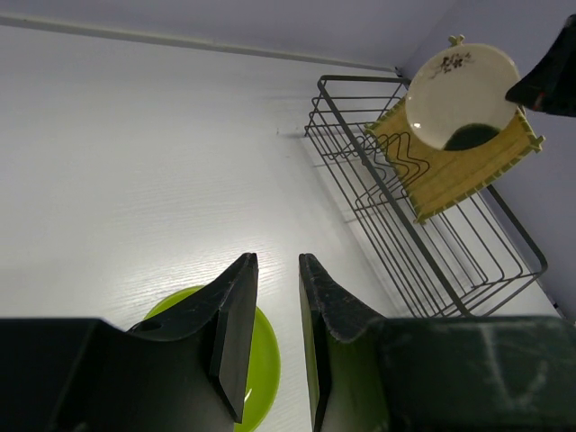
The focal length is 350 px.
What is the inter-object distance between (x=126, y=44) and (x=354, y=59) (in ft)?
1.70

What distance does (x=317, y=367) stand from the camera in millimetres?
73

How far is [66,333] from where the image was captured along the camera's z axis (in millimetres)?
33

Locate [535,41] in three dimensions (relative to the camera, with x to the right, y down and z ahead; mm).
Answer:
(480, -352, 683)

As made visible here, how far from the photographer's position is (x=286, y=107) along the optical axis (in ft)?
2.06

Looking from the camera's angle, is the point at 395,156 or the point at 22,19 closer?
the point at 22,19

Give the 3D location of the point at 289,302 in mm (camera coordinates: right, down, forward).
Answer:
(-1, 100, 431)

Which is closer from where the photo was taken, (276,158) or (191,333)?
(191,333)

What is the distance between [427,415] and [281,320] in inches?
15.71

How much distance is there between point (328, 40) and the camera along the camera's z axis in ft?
2.48

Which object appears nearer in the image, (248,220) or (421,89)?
(248,220)

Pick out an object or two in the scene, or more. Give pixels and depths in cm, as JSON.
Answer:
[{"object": "tilted square yellow ribbed plate", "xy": [450, 172], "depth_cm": 55.5}]

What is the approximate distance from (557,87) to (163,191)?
1.504 ft

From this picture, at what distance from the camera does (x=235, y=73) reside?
61.1cm

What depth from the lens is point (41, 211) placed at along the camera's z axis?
1.165ft

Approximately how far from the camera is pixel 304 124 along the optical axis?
0.63m

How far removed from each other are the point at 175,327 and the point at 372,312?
0.147 ft

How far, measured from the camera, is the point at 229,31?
0.64 m
